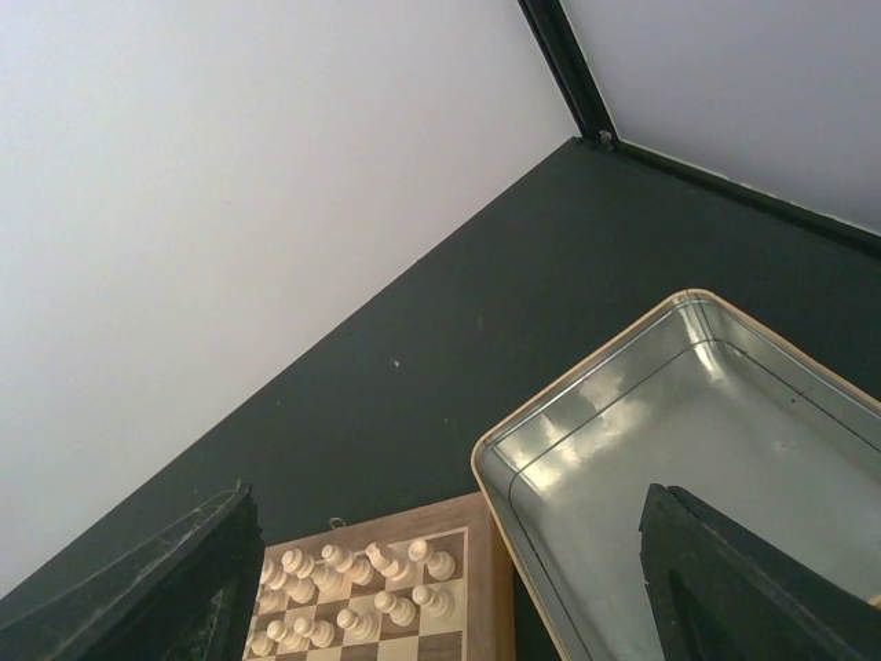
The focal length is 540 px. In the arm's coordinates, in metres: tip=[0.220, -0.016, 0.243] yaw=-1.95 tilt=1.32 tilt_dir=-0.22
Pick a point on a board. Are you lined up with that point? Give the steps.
Board: pixel (457, 526)
Spot straight below the gripper: below the picture
Offset right in the picture ≈ -0.125 m
Offset up in the picture ≈ 0.126 m
Picture right, in the arm's axes = (cos(yaw), sin(yaw)) = (cos(-1.95), sin(-1.95)) = (-0.370, -0.929)
Picture up, in the arm's axes = (-sin(yaw), cos(yaw)) = (0.929, -0.370)
Move = offset right * picture right + offset up * picture up = -0.125 * (-0.370, -0.929) + 0.126 * (0.929, -0.370) = (0.163, 0.070) m
New position = tip + move = (0.220, -0.016) + (0.163, 0.070) = (0.383, 0.054) m
Distance to move = sqrt(0.163^2 + 0.070^2) = 0.177 m
Lined up (within 0.02 m)? 0.177 >= 0.02, so no
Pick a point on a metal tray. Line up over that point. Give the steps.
Metal tray: pixel (702, 402)
Spot straight below the gripper: below the picture
Offset right in the picture ≈ 0.044 m
Offset up in the picture ≈ 0.174 m
Picture right, in the arm's axes = (cos(yaw), sin(yaw)) = (cos(-1.95), sin(-1.95)) = (-0.370, -0.929)
Picture up, in the arm's axes = (-sin(yaw), cos(yaw)) = (0.929, -0.370)
Move = offset right * picture right + offset up * picture up = 0.044 * (-0.370, -0.929) + 0.174 * (0.929, -0.370) = (0.145, -0.105) m
New position = tip + move = (0.220, -0.016) + (0.145, -0.105) = (0.365, -0.121) m
Distance to move = sqrt(0.145^2 + (-0.105)^2) = 0.179 m
Lined up to begin with (within 0.02 m)? 0.179 >= 0.02, so no
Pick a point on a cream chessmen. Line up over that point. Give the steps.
Cream chessmen: pixel (435, 613)
Spot straight below the gripper: below the picture
Offset right in the picture ≈ -0.137 m
Offset up in the picture ≈ 0.070 m
Picture right, in the arm's axes = (cos(yaw), sin(yaw)) = (cos(-1.95), sin(-1.95)) = (-0.370, -0.929)
Picture up, in the arm's axes = (-sin(yaw), cos(yaw)) = (0.929, -0.370)
Move = offset right * picture right + offset up * picture up = -0.137 * (-0.370, -0.929) + 0.070 * (0.929, -0.370) = (0.116, 0.101) m
New position = tip + move = (0.220, -0.016) + (0.116, 0.101) = (0.336, 0.085) m
Distance to move = sqrt(0.116^2 + 0.101^2) = 0.154 m
Lined up to begin with (within 0.02 m)? 0.154 >= 0.02, so no
